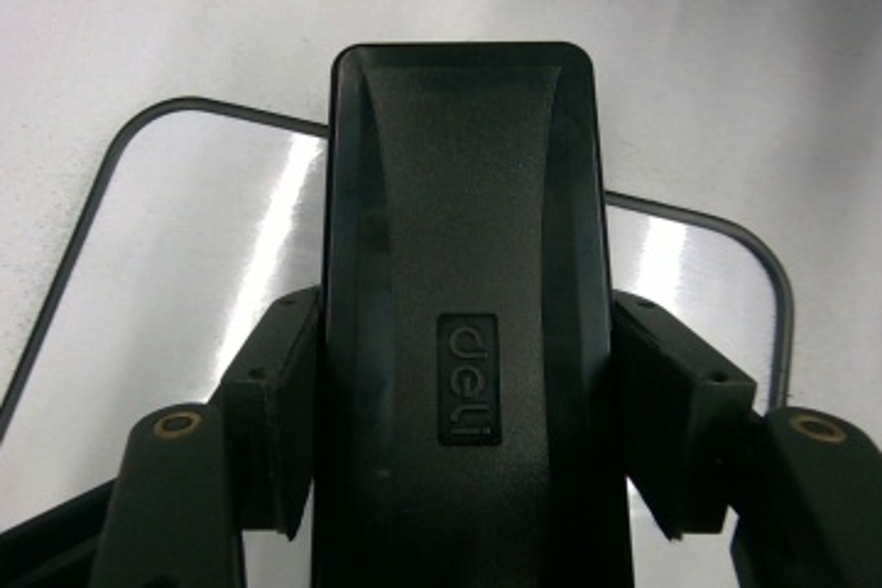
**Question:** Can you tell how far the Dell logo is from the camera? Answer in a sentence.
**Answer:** It's roughly 79 mm from the lens.

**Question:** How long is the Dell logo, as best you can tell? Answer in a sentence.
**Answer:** I'd guess 19 mm.

